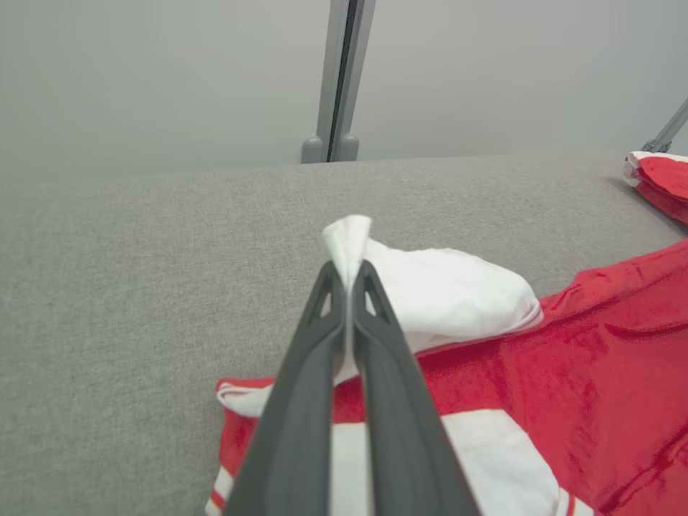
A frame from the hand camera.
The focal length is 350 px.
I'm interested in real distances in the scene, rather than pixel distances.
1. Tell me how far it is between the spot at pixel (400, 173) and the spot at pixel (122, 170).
about 47.3 cm
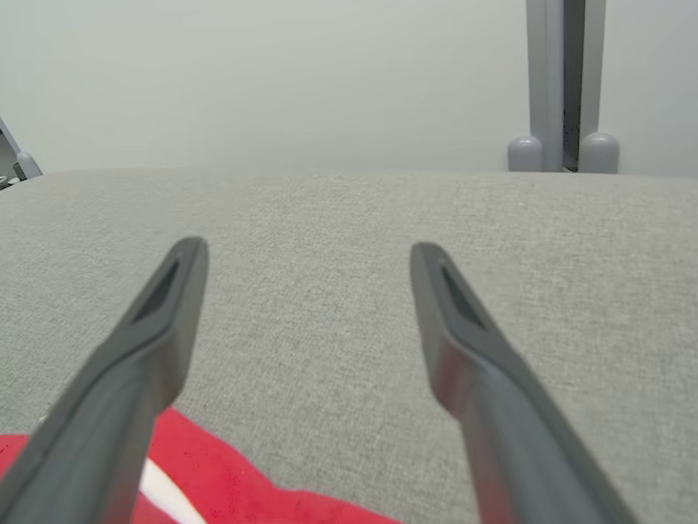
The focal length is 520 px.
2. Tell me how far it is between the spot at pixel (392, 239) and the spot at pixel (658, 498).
about 17.8 cm
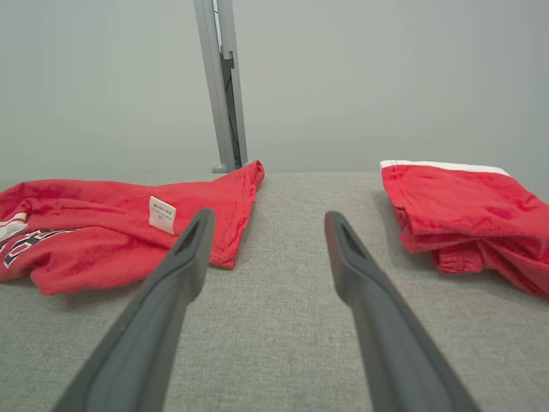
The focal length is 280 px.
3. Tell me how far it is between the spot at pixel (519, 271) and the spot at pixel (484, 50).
about 55.8 cm
